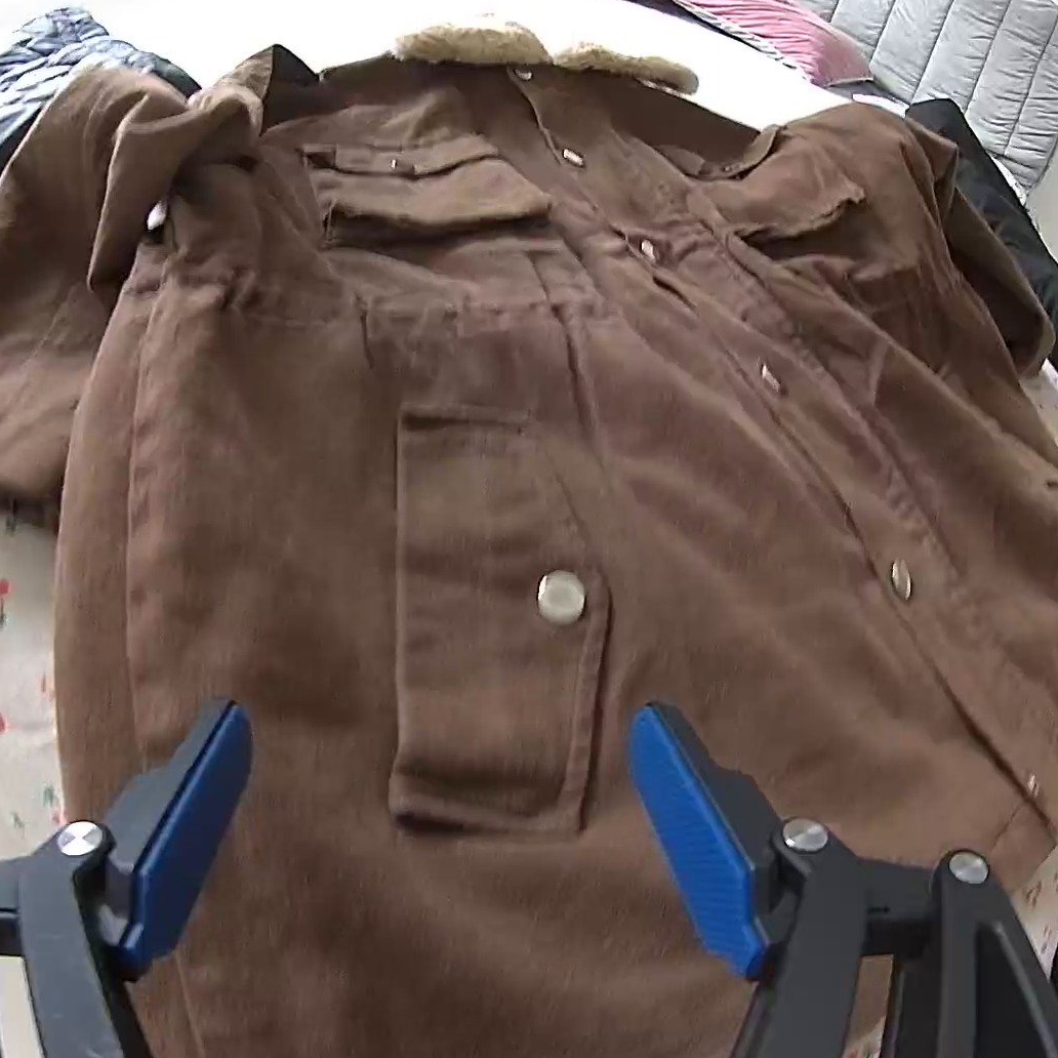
Were both items moved onto the same ray from the camera without changing their distances, which would be the occluder, the flap pocket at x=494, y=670 or the beige fur collar?
Answer:
The flap pocket
If the camera were focused on the flap pocket, would switching to the beige fur collar mean focusing farther away?
Answer:
Yes
For a loop over y counting down from height-1 in top-left-origin pixel coordinates, which is reached first, the beige fur collar or the flap pocket?
Answer:
The flap pocket
